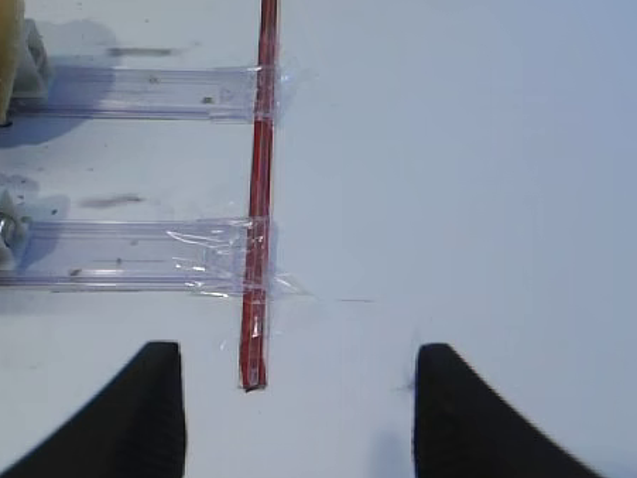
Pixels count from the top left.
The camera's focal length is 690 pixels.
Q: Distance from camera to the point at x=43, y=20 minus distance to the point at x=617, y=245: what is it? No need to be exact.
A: 3 in farther.
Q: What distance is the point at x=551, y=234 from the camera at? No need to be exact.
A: Depth: 14 in.
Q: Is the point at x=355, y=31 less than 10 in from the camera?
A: no
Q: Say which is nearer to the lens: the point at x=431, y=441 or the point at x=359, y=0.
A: The point at x=431, y=441, I think.
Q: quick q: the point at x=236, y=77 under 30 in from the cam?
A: yes
